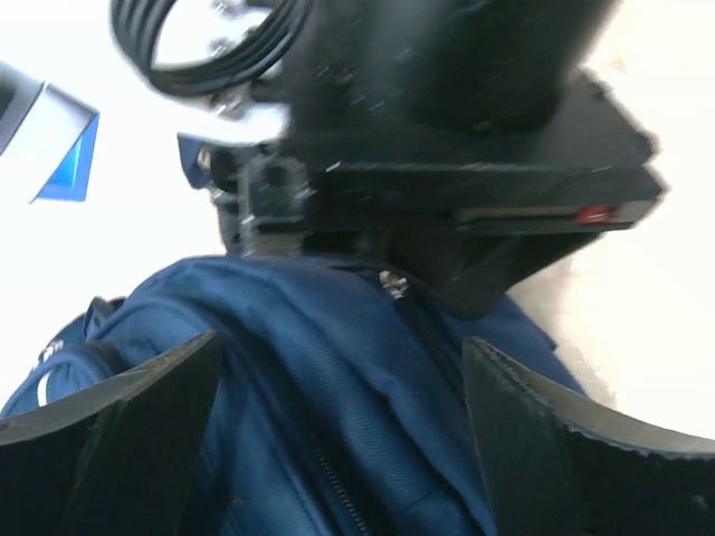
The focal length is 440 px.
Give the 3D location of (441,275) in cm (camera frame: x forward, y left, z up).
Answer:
(14.8, -2.6, -0.1)

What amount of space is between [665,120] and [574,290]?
0.087 metres

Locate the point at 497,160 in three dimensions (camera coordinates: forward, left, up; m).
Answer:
(0.079, -0.024, 0.020)

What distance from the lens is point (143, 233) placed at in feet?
1.172

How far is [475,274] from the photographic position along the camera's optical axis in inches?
5.90

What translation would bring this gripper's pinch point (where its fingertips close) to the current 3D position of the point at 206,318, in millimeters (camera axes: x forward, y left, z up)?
(10, 50, 7)

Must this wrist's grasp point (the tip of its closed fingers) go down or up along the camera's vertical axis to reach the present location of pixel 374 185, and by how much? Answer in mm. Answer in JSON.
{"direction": "up", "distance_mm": 39}

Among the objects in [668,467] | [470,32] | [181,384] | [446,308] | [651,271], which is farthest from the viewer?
[651,271]

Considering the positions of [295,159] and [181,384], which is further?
[181,384]

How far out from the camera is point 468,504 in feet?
0.420

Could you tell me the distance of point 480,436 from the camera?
0.121m

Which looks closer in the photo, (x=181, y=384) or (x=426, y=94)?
(x=426, y=94)

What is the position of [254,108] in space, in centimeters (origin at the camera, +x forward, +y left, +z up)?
(8.0, 2.0, 3.0)

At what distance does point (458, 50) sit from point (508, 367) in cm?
7.6

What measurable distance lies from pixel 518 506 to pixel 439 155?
74 millimetres

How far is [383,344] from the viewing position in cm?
15.0

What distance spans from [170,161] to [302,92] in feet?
0.989

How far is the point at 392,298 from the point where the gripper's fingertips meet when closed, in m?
0.029

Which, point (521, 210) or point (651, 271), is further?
point (651, 271)

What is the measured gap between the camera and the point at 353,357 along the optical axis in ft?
0.482

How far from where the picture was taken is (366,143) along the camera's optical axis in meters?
0.073

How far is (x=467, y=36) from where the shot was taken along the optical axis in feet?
0.224

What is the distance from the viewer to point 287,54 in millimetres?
85

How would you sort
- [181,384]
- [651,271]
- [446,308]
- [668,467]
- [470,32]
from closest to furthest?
[668,467]
[470,32]
[181,384]
[446,308]
[651,271]

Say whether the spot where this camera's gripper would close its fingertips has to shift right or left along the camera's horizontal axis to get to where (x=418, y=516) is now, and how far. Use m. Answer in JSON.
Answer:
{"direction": "right", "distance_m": 0.024}

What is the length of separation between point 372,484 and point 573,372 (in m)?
0.135

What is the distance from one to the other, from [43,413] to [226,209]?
0.167ft
